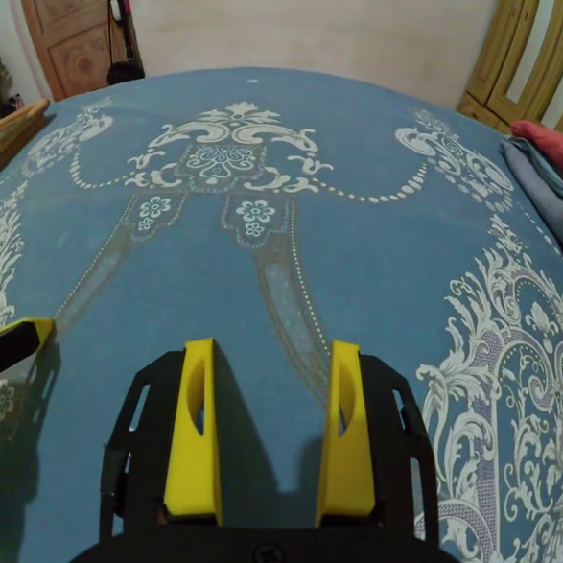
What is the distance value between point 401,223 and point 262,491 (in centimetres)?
46.1

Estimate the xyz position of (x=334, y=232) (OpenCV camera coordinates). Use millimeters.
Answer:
(83, -79, 429)

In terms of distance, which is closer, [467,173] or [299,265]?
[299,265]

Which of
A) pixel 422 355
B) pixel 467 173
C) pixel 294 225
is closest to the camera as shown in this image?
pixel 422 355

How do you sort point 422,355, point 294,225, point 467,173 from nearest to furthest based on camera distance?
point 422,355 → point 294,225 → point 467,173

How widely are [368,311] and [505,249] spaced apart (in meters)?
0.39

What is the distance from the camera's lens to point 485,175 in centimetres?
64.3

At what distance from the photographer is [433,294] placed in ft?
1.22

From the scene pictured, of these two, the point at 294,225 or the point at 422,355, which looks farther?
the point at 294,225

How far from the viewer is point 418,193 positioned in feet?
1.72

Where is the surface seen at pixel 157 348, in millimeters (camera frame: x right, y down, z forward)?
(-152, 76, 301)

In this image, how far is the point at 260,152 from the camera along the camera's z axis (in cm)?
56.6

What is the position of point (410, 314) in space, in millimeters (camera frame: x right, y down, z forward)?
(178, 38, 350)

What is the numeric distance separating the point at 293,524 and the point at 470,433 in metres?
0.25

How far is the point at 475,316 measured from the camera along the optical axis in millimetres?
358

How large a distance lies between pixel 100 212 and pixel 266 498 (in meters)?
0.55

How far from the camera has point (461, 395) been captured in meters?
0.28

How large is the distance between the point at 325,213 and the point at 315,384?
28.7cm

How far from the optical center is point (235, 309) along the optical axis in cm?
33.8

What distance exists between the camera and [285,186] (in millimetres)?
495

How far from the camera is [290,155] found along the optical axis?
562 mm

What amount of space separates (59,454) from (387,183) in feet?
2.32

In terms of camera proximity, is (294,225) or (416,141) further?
(416,141)
